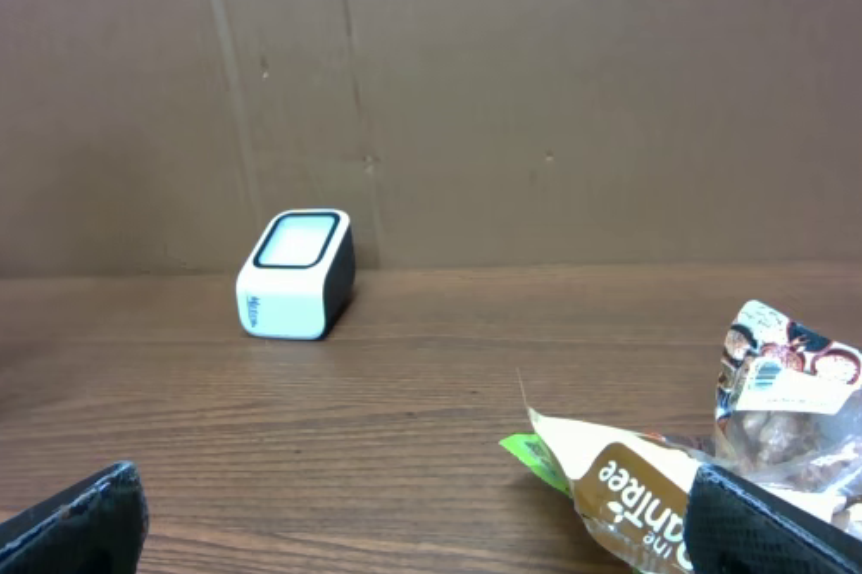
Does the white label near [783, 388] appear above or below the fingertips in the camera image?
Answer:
Above.
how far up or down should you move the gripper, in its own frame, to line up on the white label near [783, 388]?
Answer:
8.1 centimeters down.
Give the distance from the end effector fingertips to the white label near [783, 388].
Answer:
24.4 centimeters.
